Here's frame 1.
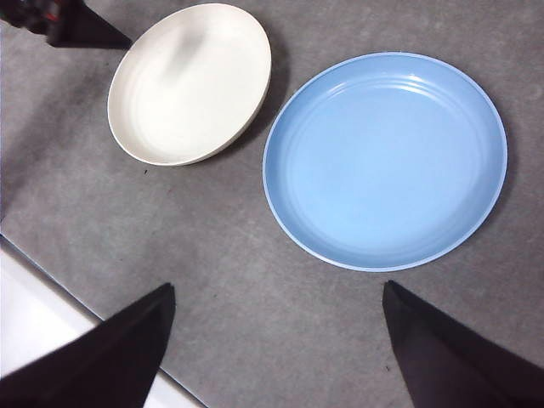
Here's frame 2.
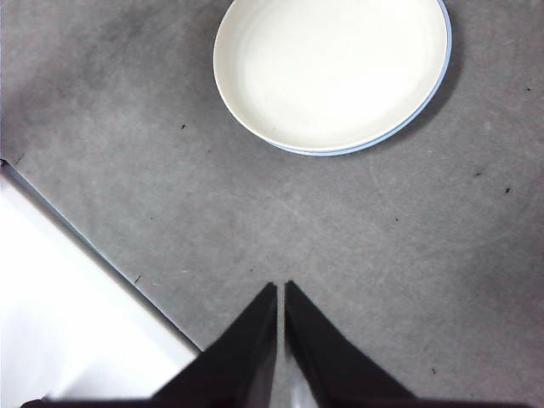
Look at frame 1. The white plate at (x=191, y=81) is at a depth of 44.4 cm.
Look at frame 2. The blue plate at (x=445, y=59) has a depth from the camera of 30.8 cm.
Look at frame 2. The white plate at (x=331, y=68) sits 35.8 cm from the camera.
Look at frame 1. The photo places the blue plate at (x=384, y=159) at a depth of 34.5 cm.
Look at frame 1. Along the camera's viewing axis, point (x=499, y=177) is 29.0 cm out.
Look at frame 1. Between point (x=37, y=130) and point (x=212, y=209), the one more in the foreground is point (x=212, y=209).
